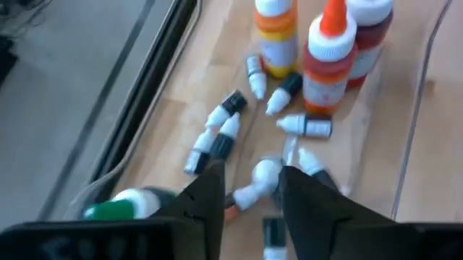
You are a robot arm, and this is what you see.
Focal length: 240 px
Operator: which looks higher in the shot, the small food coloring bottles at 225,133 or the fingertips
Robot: The small food coloring bottles at 225,133 is higher in the shot.
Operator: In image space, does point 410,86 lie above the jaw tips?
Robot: Yes.
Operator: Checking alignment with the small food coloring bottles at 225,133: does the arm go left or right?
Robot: Left!
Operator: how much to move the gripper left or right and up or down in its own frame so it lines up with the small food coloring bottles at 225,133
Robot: Go 1.9 centimeters to the left and 2.9 centimeters down.
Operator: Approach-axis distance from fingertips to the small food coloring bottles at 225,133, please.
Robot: Estimated 13.2 centimeters.
